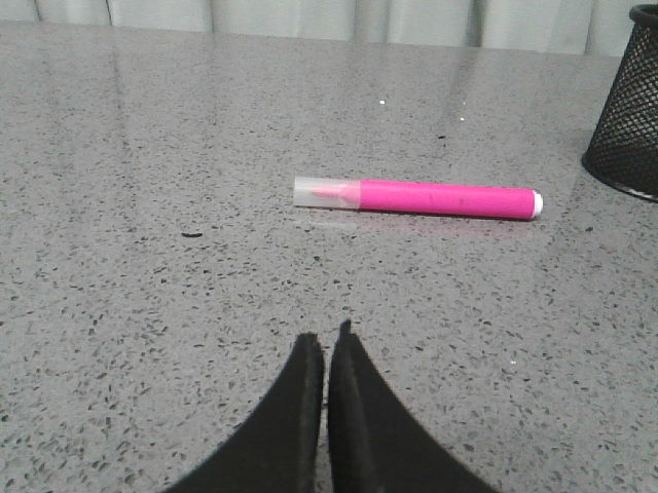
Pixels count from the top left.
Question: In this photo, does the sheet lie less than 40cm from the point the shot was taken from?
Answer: This photo doesn't show any sheet.

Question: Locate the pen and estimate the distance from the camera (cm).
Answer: x=416, y=195, 26.3cm

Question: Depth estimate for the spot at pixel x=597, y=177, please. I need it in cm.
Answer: Depth: 31.6cm.

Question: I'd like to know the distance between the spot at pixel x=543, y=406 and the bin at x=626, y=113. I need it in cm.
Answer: approx 20.0cm

